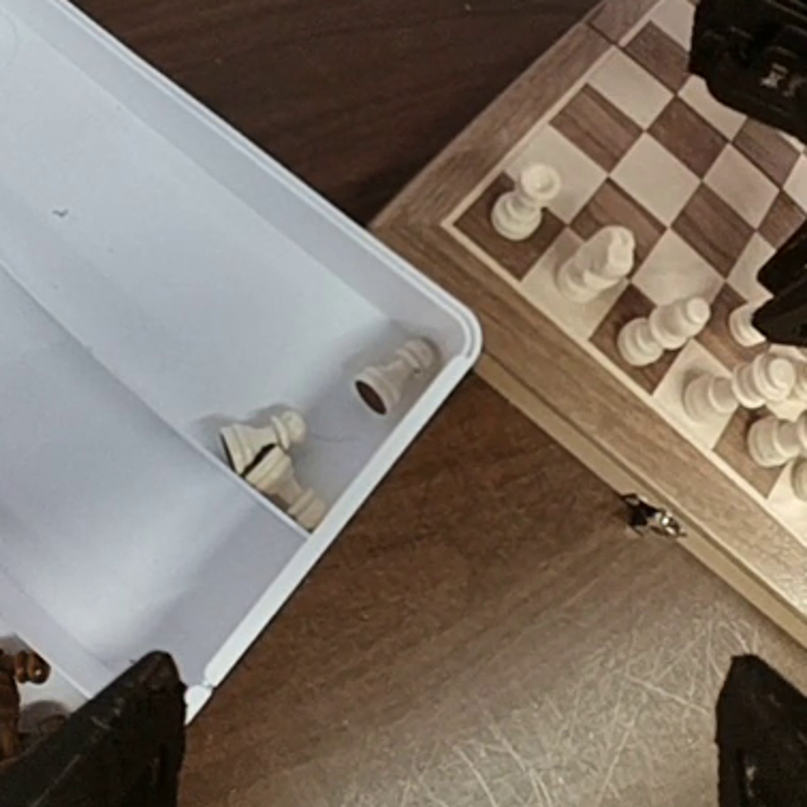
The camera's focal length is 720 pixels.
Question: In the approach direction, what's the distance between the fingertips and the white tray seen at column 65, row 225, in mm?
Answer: 168 mm

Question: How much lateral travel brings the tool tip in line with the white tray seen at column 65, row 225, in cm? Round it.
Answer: left by 14 cm

